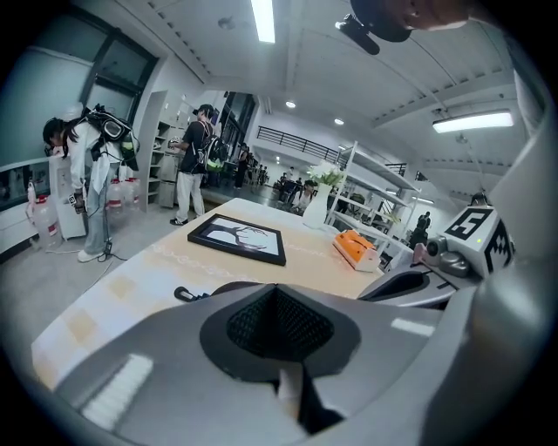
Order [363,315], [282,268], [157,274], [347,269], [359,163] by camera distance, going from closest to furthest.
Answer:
1. [363,315]
2. [157,274]
3. [282,268]
4. [347,269]
5. [359,163]

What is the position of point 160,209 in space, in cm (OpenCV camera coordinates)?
(-187.3, -18.1, 175.4)

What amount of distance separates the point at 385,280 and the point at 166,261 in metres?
0.307

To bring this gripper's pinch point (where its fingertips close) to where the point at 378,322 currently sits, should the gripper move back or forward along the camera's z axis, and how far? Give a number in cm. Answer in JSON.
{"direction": "back", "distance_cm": 6.7}

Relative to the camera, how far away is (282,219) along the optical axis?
0.564m

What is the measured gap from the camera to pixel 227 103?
3365 millimetres

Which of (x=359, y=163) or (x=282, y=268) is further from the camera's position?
(x=359, y=163)

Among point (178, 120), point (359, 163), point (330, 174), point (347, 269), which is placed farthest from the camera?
point (359, 163)

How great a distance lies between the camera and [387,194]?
2.063 meters

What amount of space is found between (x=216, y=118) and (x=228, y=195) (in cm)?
236.0

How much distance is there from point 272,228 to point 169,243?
29.6cm

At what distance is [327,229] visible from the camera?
648 mm

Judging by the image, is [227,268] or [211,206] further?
[211,206]

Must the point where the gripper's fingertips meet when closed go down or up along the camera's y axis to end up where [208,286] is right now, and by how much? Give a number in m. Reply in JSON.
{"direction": "down", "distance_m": 0.039}

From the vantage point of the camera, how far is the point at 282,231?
1.448 ft

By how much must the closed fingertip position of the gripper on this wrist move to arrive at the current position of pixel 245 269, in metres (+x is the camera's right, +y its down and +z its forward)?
(-0.060, 0.033, 0.110)

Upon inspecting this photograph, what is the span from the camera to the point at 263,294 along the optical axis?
87 millimetres

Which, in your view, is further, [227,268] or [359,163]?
[359,163]

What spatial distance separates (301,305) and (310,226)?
53.1 cm

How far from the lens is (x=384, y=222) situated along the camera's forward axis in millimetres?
2557

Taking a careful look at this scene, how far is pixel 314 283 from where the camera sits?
23.5 centimetres

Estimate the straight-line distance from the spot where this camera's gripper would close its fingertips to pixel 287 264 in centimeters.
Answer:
16.7

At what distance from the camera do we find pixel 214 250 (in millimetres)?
239

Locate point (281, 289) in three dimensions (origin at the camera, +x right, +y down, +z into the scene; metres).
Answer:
(0.005, 0.054, 0.095)

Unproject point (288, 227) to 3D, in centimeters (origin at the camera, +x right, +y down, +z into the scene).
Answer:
(4.8, 2.7, 48.8)

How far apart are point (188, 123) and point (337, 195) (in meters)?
2.899

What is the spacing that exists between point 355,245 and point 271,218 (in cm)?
32.7
